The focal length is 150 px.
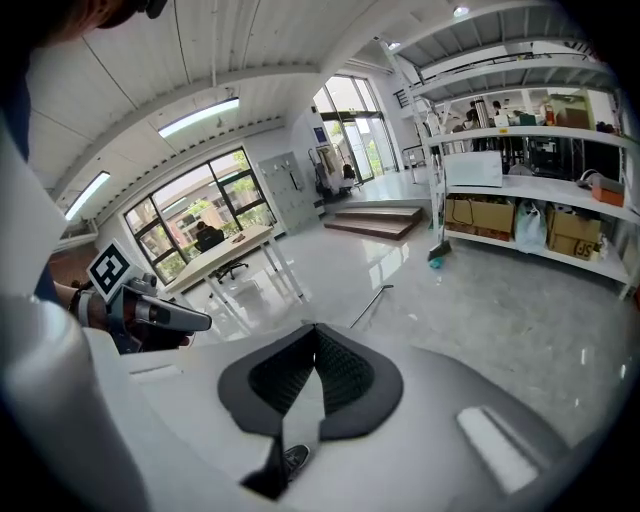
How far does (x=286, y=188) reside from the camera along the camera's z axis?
10.541ft

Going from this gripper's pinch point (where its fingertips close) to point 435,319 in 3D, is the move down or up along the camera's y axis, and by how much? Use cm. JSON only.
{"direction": "down", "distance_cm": 36.7}

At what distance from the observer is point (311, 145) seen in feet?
11.795

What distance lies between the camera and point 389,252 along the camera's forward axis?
1560mm

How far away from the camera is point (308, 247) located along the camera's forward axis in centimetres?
252.4

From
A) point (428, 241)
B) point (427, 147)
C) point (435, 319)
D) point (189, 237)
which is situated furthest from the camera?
point (189, 237)

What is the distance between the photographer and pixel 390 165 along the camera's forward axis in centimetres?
520.8

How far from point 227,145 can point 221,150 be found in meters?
0.179

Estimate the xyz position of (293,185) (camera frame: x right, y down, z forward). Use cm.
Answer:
(-55.5, -152.0, 327.0)

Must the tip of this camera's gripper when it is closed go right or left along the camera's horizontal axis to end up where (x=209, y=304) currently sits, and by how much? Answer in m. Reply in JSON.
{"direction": "left", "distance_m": 1.707}

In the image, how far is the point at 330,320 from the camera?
3.576ft

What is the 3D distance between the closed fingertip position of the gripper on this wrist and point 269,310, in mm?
1517

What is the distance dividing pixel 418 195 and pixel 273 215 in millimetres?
3206

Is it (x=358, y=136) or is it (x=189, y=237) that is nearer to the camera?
(x=189, y=237)

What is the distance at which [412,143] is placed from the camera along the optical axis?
17.305ft

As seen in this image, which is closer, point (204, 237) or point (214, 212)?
point (204, 237)

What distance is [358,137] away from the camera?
4.535 metres

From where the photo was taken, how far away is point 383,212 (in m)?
2.119

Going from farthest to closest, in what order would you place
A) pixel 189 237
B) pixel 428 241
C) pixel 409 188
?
1. pixel 189 237
2. pixel 409 188
3. pixel 428 241

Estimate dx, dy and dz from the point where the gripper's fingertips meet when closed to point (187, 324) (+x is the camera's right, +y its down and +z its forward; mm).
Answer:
(-167, 44, 47)

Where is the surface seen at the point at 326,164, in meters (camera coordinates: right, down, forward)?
(0.222, -2.234, 3.543)

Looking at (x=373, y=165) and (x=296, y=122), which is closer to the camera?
(x=296, y=122)

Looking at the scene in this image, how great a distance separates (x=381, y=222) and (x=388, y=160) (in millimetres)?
4799

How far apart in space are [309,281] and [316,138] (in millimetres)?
3980

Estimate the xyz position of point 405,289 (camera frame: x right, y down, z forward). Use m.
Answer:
(0.680, 0.292, 1.059)

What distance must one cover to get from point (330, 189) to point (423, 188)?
2.270m

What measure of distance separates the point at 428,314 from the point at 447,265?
542 millimetres
